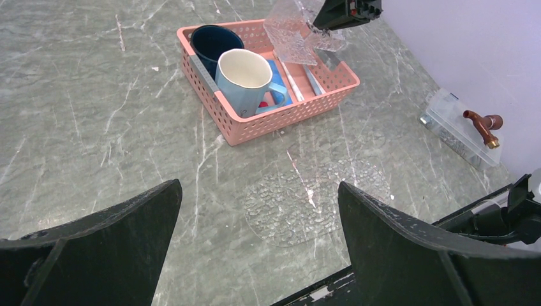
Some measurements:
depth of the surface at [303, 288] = 38.3 cm.
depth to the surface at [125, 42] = 51.0 cm.
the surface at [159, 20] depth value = 57.1 cm.
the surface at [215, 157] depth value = 44.6 cm.
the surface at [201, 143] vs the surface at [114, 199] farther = The surface at [201, 143].
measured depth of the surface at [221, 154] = 45.3 cm.
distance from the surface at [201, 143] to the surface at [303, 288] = 26.9 cm.
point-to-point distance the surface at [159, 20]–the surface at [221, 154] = 34.1 cm.
